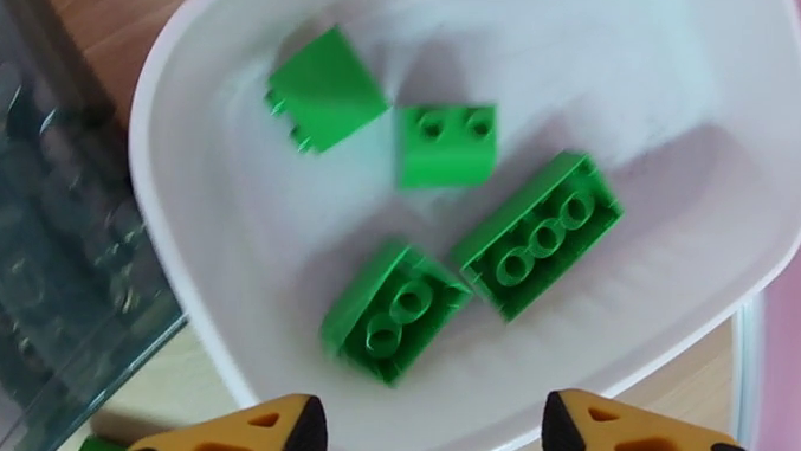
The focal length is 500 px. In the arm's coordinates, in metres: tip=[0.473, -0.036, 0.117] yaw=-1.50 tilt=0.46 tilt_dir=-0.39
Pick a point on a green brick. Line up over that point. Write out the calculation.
Green brick: pixel (404, 296)
Where the gripper would land: (382, 296)
Error right in the picture ≈ 0.008 m
Error up in the picture ≈ -0.002 m
Picture right, in the arm's axes = (cos(yaw), sin(yaw)) = (cos(-1.50), sin(-1.50)) = (0.071, -0.997)
Picture up, in the arm's axes = (-sin(yaw), cos(yaw)) = (0.997, 0.071)
Move = error right × picture right + error up × picture up = 0.008 × (0.071, -0.997) + (-0.002) × (0.997, 0.071) = (-0.001, -0.008) m
New position = tip + move = (0.473, -0.036) + (-0.001, -0.008) = (0.472, -0.044) m
Distance to move = √((-0.001)² + (-0.008)²) = 0.008 m
Already lined up (within 0.02 m)? 0.008 < 0.02, so yes
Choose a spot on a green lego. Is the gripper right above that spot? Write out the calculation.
Green lego: pixel (557, 216)
Where the gripper would land: (382, 296)
Error right in the picture ≈ 0.067 m
Error up in the picture ≈ 0.025 m
Picture right, in the arm's axes = (cos(yaw), sin(yaw)) = (cos(-1.50), sin(-1.50)) = (0.071, -0.997)
Picture up, in the arm's axes = (-sin(yaw), cos(yaw)) = (0.997, 0.071)
Move = error right × picture right + error up × picture up = 0.067 × (0.071, -0.997) + 0.025 × (0.997, 0.071) = (0.030, -0.065) m
New position = tip + move = (0.473, -0.036) + (0.030, -0.065) = (0.503, -0.101) m
Distance to move = √(0.030² + (-0.065)²) = 0.072 m
Lined up (within 0.02 m)? 0.072 ≥ 0.02, so no
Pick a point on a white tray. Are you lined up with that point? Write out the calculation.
White tray: pixel (617, 8)
Where the gripper would land: (382, 296)
Error right in the picture ≈ 0.107 m
Error up in the picture ≈ 0.113 m
Picture right, in the arm's axes = (cos(yaw), sin(yaw)) = (cos(-1.50), sin(-1.50)) = (0.071, -0.997)
Picture up, in the arm's axes = (-sin(yaw), cos(yaw)) = (0.997, 0.071)
Move = error right × picture right + error up × picture up = 0.107 × (0.071, -0.997) + 0.113 × (0.997, 0.071) = (0.120, -0.099) m
New position = tip + move = (0.473, -0.036) + (0.120, -0.099) = (0.593, -0.135) m
Distance to move = √(0.120² + (-0.099)²) = 0.156 m
Lined up (within 0.02 m)? 0.156 ≥ 0.02, so no
